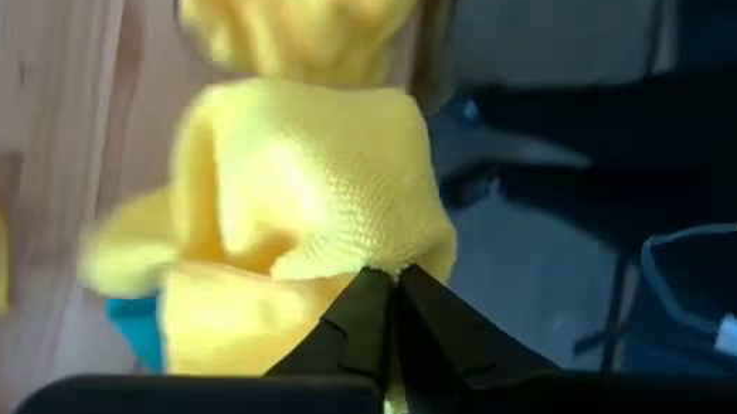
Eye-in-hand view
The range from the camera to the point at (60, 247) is 29.4 cm.
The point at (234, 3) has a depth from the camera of 29.0 cm.
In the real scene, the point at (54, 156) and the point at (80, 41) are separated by 7.7 cm, point to point.
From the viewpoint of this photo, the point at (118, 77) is 30.2 cm away.
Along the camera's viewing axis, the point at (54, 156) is 28.9 cm out.
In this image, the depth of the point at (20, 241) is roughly 28.4 cm.
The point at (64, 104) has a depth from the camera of 28.9 cm.
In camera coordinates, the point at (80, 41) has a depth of 29.1 cm.
